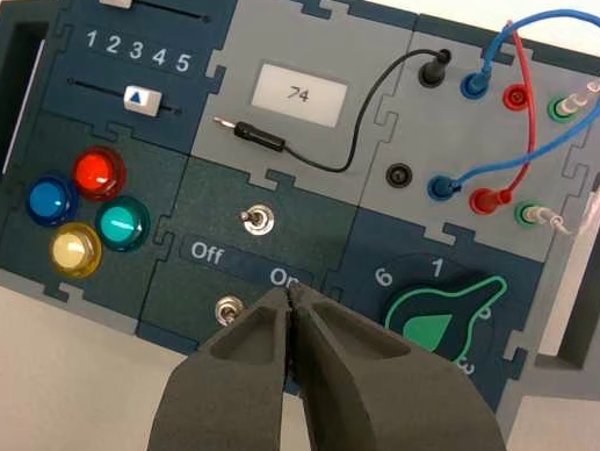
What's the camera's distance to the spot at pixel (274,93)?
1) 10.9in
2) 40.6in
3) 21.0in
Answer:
1
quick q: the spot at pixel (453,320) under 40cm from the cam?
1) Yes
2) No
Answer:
1
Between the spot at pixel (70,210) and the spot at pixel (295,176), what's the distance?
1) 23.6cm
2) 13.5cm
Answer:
2
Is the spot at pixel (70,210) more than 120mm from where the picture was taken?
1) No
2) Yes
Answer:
2
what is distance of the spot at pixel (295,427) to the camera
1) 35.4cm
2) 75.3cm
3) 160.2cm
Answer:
1
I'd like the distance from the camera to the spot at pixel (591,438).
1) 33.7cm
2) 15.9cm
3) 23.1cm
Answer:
1
